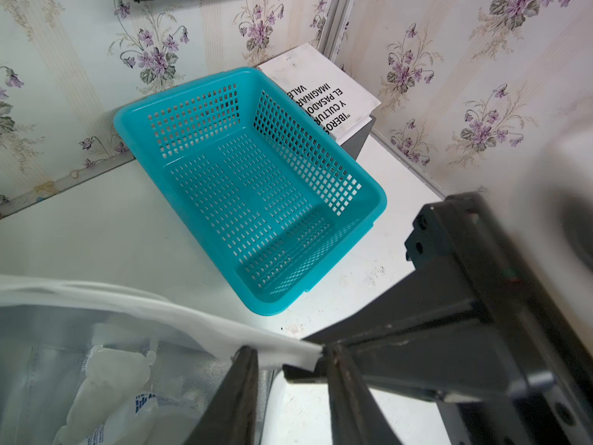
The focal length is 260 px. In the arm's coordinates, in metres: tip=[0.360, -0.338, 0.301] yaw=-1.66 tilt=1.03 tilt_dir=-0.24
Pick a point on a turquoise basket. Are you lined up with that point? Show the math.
Turquoise basket: at (275, 199)
Going straight down, the gripper lands at: (289, 359)
Error right in the image: about 0.035 m (measured in the arm's xy plane; from this camera angle, the point appears left of the landing spot)
Error up in the image: about 0.256 m
Image right, in the arm's axes = (cos(yaw), sin(yaw)) = (cos(-1.66), sin(-1.66)) = (-0.089, -0.996)
Image up, in the arm's axes = (-sin(yaw), cos(yaw)) = (0.996, -0.089)
Move = error right * image right + error up * image up = 0.035 * (-0.089, -0.996) + 0.256 * (0.996, -0.089) = (0.252, -0.058) m
Target = tip + move = (0.360, -0.338) + (0.252, -0.058) = (0.612, -0.396) m
Length of the move = sqrt(0.252^2 + (-0.058)^2) = 0.259 m
Lined up (within 0.02 m)? 0.259 >= 0.02, so no
